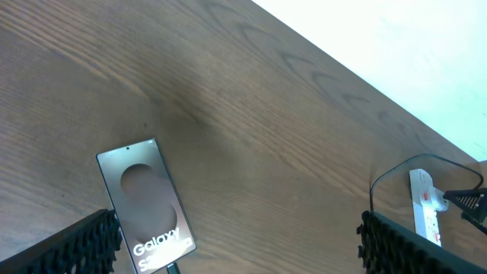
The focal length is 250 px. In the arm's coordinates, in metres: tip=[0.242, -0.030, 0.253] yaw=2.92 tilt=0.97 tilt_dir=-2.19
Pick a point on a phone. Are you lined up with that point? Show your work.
Phone: at (144, 197)
Spot straight below the gripper: (140, 236)
Error right in the image ≈ -0.002 m
Error up in the image ≈ 0.047 m
Image right, in the arm's axes = (cos(yaw), sin(yaw)) = (cos(2.92), sin(2.92)) = (-0.976, 0.220)
Image up, in the arm's axes = (-sin(yaw), cos(yaw)) = (-0.220, -0.976)
Move = error right * image right + error up * image up = -0.002 * (-0.976, 0.220) + 0.047 * (-0.220, -0.976) = (-0.008, -0.046) m
Goal = tip + move = (0.242, -0.030) + (-0.008, -0.046) = (0.234, -0.076) m
Length of the move = sqrt((-0.008)^2 + (-0.046)^2) = 0.047 m
Lined up (within 0.02 m)? 0.047 >= 0.02, so no
